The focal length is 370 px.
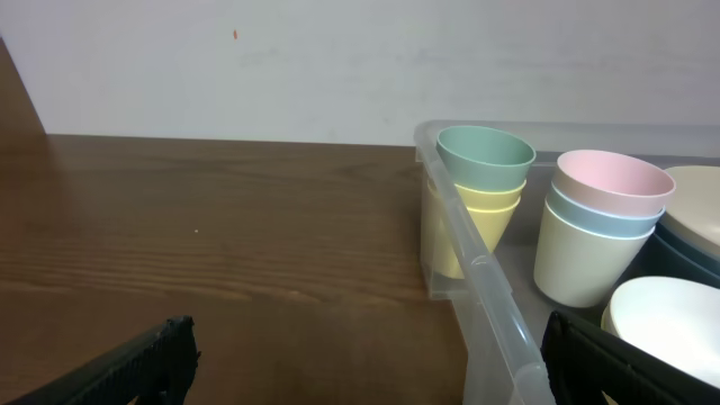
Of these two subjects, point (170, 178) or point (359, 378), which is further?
point (170, 178)

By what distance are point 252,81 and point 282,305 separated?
1.280 ft

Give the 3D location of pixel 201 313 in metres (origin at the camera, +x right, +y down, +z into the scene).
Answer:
(-0.135, 0.092, 0.305)

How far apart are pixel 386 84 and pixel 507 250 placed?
0.314m

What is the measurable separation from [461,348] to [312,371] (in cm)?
11.6

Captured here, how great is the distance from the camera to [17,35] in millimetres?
547

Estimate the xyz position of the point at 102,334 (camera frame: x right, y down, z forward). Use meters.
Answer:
(-0.203, 0.103, 0.282)

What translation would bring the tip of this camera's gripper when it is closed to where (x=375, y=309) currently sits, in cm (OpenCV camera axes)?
(1.2, 5.8, 21.9)

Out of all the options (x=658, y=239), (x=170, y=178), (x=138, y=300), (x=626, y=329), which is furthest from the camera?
(x=170, y=178)

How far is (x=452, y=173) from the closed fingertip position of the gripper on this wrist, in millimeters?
192

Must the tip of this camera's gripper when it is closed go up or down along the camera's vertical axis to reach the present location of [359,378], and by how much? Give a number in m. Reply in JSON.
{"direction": "down", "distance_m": 0.091}

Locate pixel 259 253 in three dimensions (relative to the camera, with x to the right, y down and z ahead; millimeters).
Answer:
(-105, 51, 372)

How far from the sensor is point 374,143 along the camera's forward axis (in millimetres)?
614

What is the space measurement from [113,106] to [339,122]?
0.375 m

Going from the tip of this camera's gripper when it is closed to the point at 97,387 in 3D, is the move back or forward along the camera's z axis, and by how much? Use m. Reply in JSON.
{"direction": "back", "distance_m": 0.033}

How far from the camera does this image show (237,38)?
1.761 feet

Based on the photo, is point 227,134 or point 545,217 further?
point 227,134

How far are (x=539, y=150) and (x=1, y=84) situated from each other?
76.3 cm

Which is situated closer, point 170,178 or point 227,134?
point 170,178

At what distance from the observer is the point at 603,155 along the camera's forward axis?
0.286m

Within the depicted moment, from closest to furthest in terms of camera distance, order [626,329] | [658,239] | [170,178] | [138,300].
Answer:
[626,329], [658,239], [138,300], [170,178]

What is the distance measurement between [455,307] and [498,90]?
379 millimetres

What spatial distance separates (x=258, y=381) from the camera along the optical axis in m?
0.255

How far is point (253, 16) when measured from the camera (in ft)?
1.704

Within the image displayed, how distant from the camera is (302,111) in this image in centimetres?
59.1

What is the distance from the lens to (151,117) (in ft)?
1.983

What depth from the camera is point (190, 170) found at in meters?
0.522
